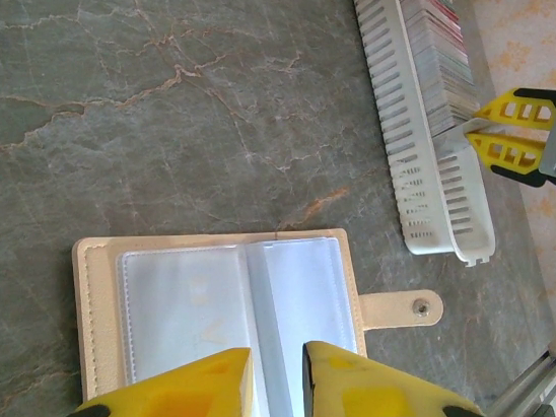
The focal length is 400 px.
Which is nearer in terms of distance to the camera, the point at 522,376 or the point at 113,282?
the point at 113,282

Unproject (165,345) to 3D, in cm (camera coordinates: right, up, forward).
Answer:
(-4.0, -4.9, 14.1)

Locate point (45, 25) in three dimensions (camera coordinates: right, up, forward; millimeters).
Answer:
(-86, 68, 147)

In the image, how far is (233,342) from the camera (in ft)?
0.54

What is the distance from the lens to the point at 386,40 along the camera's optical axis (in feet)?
1.05

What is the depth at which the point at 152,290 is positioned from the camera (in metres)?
0.14

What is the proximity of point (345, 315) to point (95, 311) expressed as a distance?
0.14m

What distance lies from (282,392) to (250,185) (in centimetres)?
10.0

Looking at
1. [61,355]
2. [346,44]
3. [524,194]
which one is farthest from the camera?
[524,194]

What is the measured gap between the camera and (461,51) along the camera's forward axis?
35.0cm

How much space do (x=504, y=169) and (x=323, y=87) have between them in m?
0.15

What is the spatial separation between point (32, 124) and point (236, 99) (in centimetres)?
10.3

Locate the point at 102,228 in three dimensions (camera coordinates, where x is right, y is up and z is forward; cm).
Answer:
(-6.4, -0.7, 14.5)

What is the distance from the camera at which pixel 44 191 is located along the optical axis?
0.13 m

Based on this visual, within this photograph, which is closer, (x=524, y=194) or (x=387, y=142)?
(x=387, y=142)

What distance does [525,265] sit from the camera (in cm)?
57.4

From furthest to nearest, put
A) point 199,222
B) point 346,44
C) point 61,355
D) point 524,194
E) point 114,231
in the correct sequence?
point 524,194 > point 346,44 > point 199,222 > point 114,231 > point 61,355

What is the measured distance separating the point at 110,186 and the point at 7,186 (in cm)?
3.4

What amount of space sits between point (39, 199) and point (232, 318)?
3.36 inches

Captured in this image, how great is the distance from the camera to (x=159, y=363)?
0.454 feet

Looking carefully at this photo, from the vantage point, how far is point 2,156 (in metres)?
0.13

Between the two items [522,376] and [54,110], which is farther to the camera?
[522,376]

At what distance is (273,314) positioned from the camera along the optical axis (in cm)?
18.3
